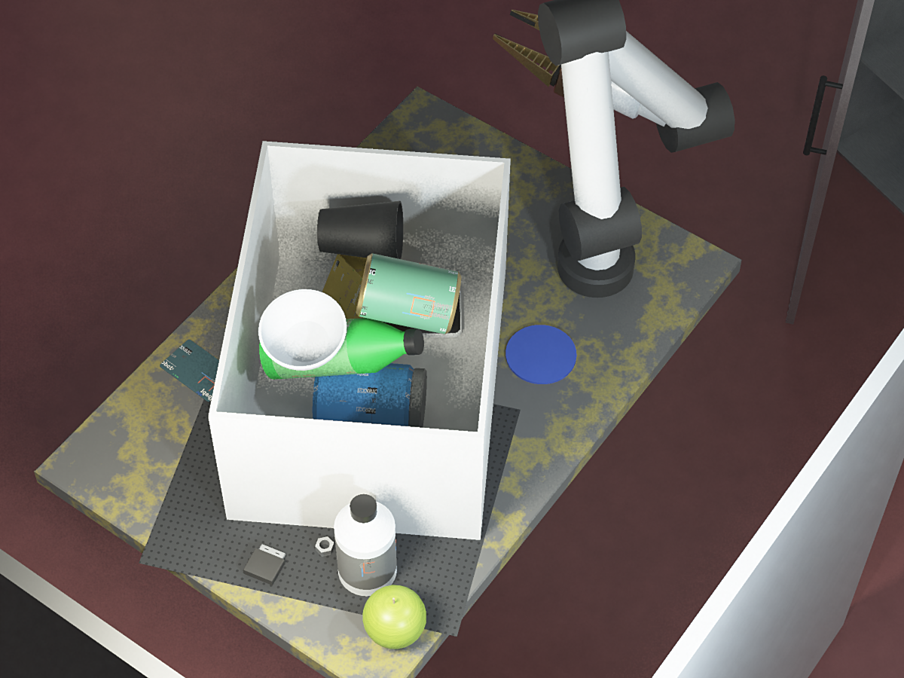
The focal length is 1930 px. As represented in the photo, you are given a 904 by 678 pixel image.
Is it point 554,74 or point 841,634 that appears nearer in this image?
point 554,74

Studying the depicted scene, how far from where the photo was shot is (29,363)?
3.282m

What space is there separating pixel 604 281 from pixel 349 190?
0.343 m

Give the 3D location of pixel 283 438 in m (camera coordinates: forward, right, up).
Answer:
(2.115, -0.185, -0.109)

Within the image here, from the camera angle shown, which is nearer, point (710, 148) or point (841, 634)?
point (841, 634)

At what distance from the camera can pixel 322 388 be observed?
2281 millimetres

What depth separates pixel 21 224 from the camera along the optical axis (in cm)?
346.0

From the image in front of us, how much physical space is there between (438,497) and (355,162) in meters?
0.432

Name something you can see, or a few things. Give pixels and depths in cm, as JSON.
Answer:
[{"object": "can", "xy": [408, 294], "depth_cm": 218.2}, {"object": "bowl", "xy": [302, 329], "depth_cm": 223.3}]

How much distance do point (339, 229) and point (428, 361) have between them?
20.6cm

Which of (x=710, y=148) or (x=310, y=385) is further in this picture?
(x=710, y=148)

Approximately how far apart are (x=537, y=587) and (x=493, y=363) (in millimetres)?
889

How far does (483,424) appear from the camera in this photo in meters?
2.089

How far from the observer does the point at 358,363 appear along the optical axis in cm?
222.1

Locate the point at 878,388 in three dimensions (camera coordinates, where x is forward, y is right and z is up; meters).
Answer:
(2.136, 0.472, -0.055)

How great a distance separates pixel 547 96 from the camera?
364.7cm

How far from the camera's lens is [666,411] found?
3.230 meters

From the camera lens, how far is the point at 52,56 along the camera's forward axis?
12.151ft
